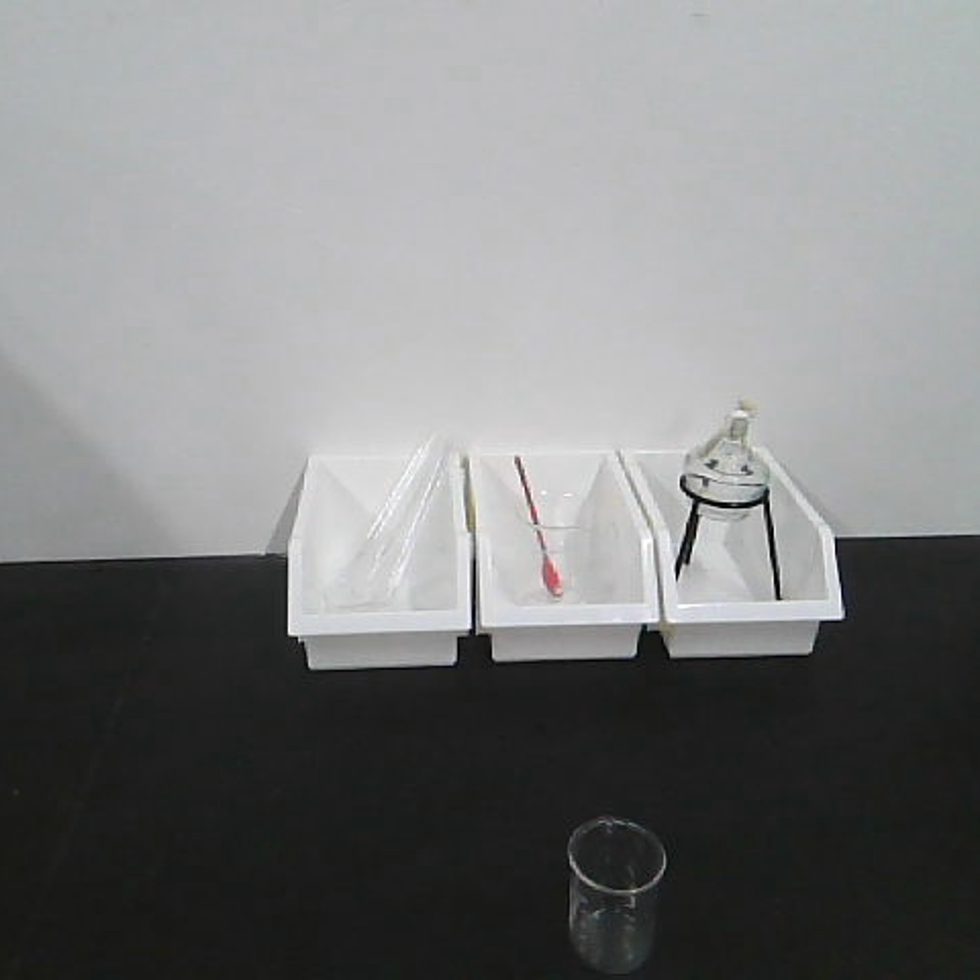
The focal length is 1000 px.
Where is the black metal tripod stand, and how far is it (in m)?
(687, 544), 1.056 m
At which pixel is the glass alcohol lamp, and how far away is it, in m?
(727, 460), 0.916 m
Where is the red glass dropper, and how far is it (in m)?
(550, 570), 0.988 m
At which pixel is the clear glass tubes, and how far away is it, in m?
(388, 517), 1.027 m
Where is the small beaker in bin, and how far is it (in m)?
(554, 550), 1.012 m
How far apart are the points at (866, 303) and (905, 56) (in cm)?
22.7
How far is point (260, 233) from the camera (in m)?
0.930
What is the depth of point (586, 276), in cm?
97.1
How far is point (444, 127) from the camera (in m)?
0.908
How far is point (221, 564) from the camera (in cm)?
105.2
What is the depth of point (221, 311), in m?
0.961
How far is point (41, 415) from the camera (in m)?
1.000
